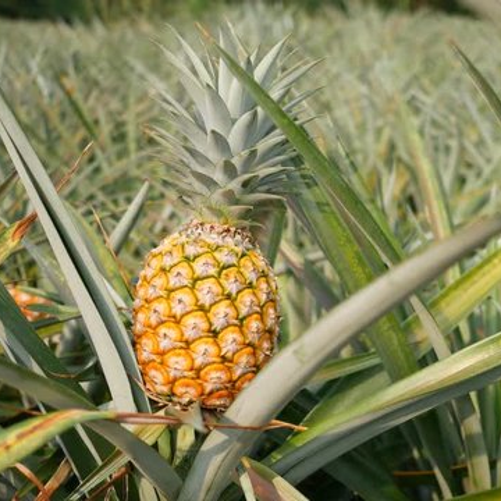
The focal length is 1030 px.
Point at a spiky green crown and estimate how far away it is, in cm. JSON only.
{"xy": [228, 132], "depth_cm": 84.1}
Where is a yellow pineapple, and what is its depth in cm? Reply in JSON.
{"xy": [216, 245], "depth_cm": 81.4}
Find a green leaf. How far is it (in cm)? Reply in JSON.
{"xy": [461, 370], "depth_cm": 73.5}
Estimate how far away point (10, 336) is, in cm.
77.8
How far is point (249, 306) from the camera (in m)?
0.803
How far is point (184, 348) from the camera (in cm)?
79.4
